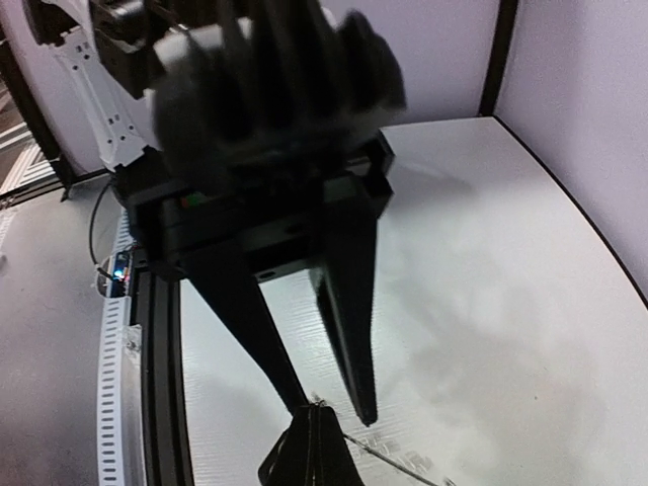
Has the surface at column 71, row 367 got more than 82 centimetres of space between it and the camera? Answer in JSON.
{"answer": false}
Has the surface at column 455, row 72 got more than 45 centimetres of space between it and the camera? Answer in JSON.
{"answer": true}
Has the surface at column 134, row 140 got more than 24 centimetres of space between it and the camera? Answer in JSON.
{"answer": true}
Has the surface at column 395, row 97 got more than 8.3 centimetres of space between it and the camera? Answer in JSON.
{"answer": false}
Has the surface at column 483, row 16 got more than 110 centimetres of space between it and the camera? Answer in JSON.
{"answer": false}
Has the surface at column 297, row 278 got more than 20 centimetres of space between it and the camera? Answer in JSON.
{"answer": true}
